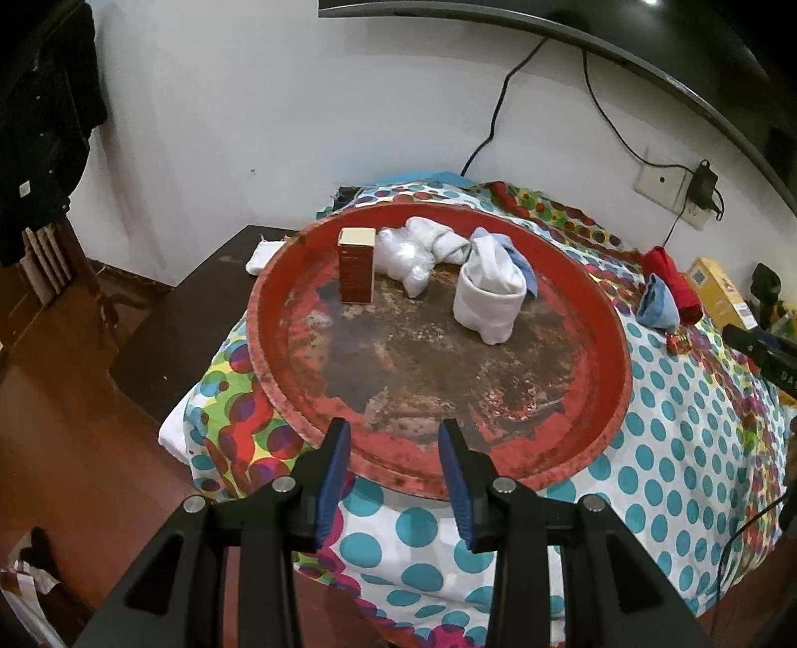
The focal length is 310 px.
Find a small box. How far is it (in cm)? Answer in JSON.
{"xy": [355, 242], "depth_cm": 22.5}
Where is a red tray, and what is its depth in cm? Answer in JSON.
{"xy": [541, 401], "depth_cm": 21.4}
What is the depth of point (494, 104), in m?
0.34
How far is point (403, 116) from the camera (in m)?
0.40
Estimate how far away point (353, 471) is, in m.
0.14
